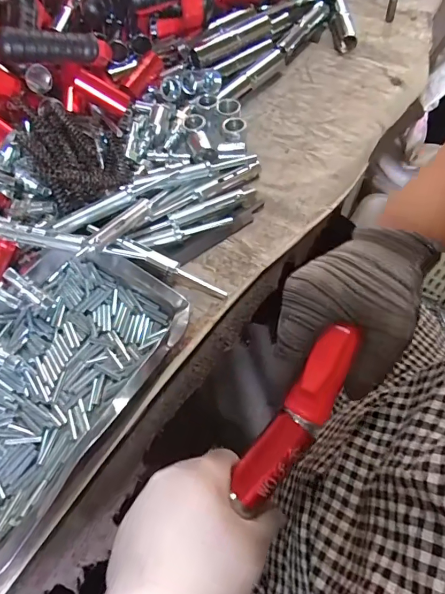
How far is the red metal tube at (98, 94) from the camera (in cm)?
48.7
